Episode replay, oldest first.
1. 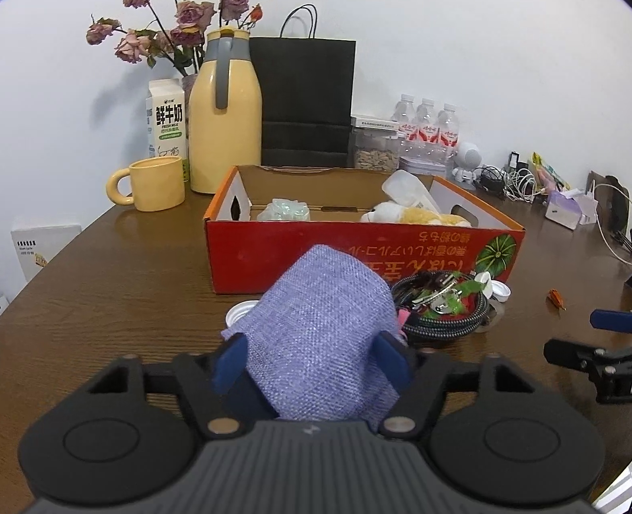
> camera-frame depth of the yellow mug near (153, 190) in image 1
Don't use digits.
Four hundred twenty-nine millimetres.
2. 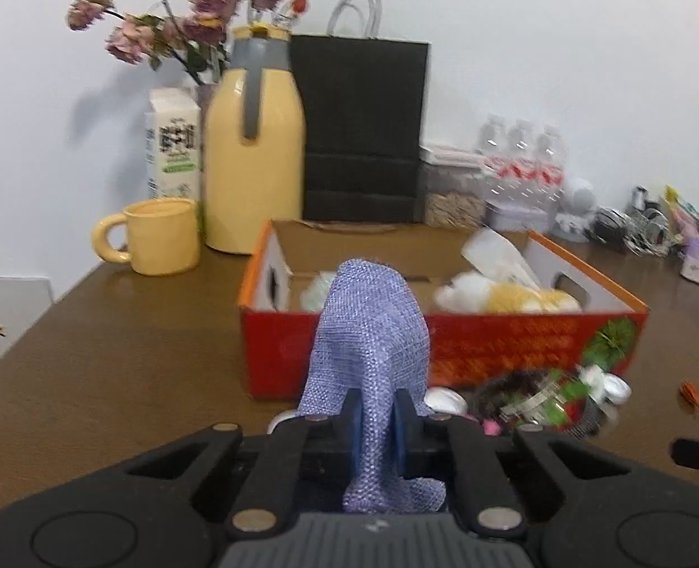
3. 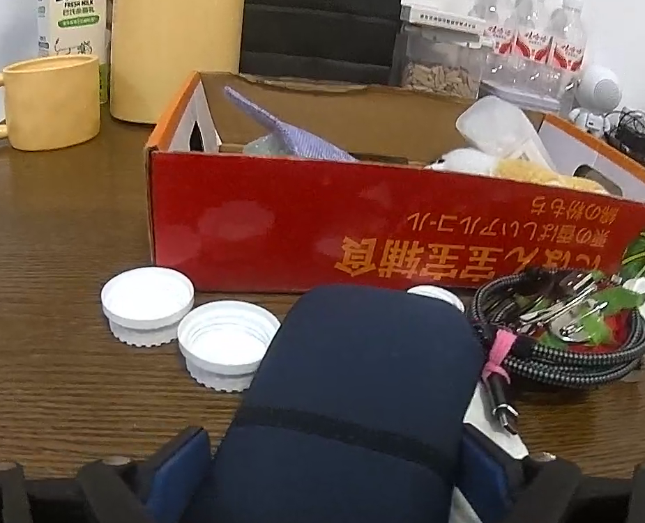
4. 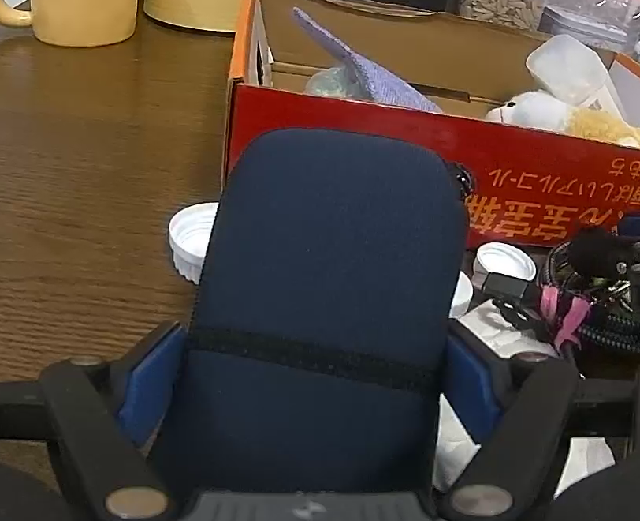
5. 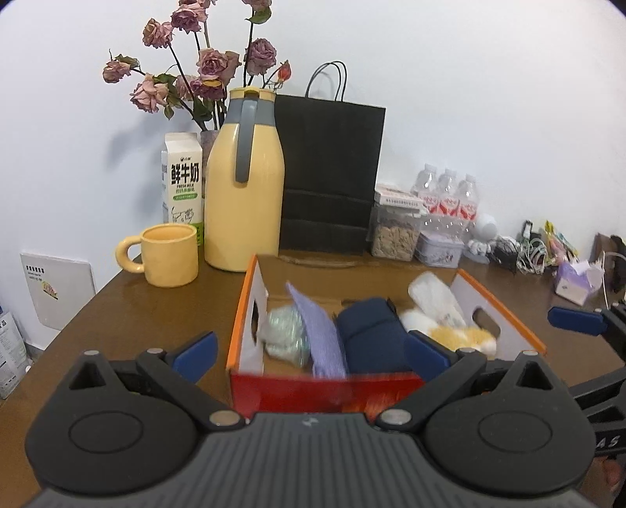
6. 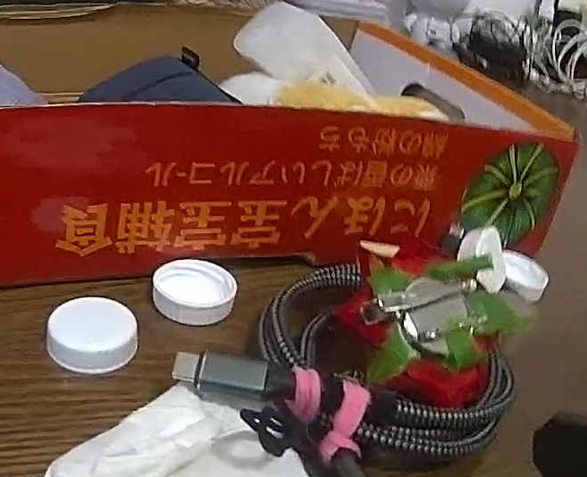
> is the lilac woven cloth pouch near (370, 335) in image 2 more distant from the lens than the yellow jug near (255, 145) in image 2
No.
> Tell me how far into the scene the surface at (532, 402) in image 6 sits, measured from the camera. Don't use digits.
Two hundred thirty-seven millimetres.
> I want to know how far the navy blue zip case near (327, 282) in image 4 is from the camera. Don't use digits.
One hundred thirty-six millimetres.
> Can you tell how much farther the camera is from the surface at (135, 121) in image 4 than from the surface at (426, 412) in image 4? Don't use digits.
Two hundred sixteen millimetres.
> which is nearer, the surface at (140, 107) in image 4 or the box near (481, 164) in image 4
The box near (481, 164) in image 4.
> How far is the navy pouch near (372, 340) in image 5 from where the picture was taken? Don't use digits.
Two hundred ninety-nine millimetres.
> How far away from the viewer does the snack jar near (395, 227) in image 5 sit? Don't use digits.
Six hundred twenty-four millimetres.
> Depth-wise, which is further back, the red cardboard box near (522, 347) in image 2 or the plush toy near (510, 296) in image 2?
The plush toy.
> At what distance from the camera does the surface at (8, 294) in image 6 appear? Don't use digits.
Two hundred twenty-eight millimetres.
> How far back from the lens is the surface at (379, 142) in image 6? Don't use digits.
Two hundred sixty millimetres.
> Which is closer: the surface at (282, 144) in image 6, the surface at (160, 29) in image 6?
The surface at (282, 144) in image 6.
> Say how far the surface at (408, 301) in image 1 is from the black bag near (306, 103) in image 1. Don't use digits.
Five hundred thirty millimetres.
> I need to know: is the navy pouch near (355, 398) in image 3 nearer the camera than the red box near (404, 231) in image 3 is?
Yes.
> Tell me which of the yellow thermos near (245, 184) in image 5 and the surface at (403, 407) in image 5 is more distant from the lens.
The yellow thermos near (245, 184) in image 5.
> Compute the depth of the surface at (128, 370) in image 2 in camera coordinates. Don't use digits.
Three hundred eight millimetres.
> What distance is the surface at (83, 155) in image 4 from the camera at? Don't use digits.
Three hundred six millimetres.
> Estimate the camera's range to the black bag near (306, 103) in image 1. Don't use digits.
Five hundred ninety-nine millimetres.
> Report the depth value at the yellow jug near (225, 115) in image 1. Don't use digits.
Four hundred fifty-nine millimetres.
